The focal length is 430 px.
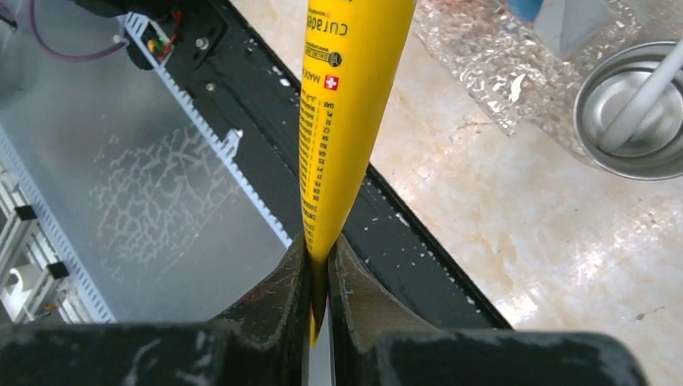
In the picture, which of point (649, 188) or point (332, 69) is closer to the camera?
point (332, 69)

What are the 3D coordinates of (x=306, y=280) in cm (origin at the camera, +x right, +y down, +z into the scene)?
(-0.8, 2.0, 9.9)

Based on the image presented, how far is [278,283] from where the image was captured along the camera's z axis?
0.097 meters

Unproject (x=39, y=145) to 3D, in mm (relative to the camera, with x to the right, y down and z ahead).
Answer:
(-494, -77, 677)

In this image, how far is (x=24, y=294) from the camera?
734 millimetres

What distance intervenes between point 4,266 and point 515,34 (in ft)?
2.956

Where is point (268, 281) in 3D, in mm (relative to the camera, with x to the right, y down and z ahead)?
(-17, 20, 98)

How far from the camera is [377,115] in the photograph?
0.368 feet

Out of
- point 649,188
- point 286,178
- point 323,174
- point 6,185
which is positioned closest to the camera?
point 323,174

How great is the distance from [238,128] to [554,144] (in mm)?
321

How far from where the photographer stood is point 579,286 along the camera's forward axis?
34.8 cm

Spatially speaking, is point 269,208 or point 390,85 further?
point 269,208

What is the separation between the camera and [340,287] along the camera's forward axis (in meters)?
0.095

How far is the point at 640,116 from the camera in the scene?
0.272m

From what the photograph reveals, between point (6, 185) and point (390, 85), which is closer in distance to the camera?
point (390, 85)

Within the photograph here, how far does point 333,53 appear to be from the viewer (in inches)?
3.96

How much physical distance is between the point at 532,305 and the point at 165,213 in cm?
44.3

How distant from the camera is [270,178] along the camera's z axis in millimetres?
466

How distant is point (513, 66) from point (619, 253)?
0.167m

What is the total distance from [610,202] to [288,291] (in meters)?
0.322

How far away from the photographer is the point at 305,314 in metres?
0.079

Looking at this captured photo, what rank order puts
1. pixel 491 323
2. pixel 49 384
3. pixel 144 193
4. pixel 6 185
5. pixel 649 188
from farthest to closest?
1. pixel 6 185
2. pixel 144 193
3. pixel 491 323
4. pixel 649 188
5. pixel 49 384

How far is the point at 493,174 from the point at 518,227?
0.049m
